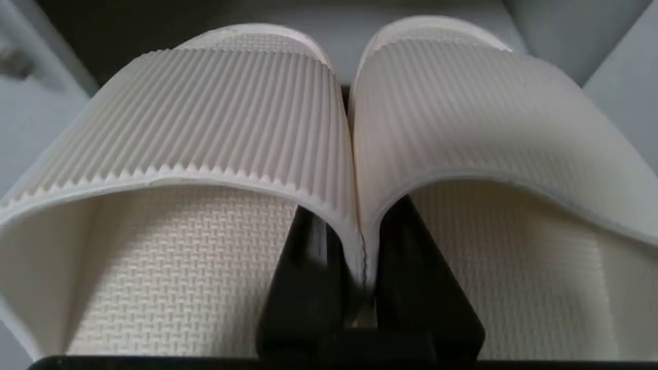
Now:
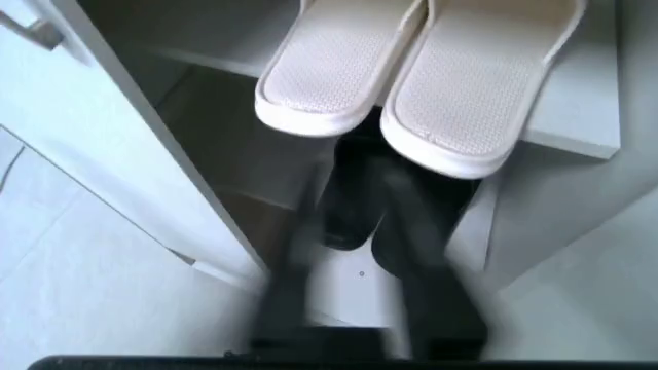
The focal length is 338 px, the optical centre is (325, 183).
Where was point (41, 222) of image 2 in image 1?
out of view
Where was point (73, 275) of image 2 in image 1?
out of view
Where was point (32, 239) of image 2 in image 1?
out of view
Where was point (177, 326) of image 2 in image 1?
out of view
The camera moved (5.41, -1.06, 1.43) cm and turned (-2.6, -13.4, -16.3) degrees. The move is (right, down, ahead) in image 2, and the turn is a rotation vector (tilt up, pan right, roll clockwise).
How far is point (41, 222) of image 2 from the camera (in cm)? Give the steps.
In image 1: out of view, so can't triangulate
Estimated depth ≈ 94.2 cm
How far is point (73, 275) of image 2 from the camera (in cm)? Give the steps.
In image 1: out of view, so can't triangulate
Estimated depth ≈ 83.8 cm
